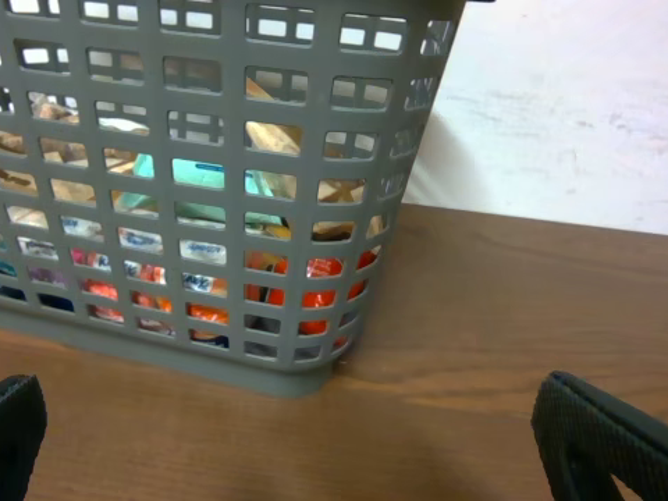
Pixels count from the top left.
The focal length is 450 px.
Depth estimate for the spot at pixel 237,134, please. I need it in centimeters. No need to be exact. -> About 19 centimeters from the camera.
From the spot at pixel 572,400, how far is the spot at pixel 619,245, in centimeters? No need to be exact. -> approx 60 centimeters
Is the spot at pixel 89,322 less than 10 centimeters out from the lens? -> nope
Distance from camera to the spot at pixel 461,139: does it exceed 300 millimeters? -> yep
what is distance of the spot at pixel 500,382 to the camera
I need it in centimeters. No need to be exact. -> Depth: 35 centimeters.
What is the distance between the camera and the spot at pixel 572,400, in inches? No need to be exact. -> 3 inches, roughly.
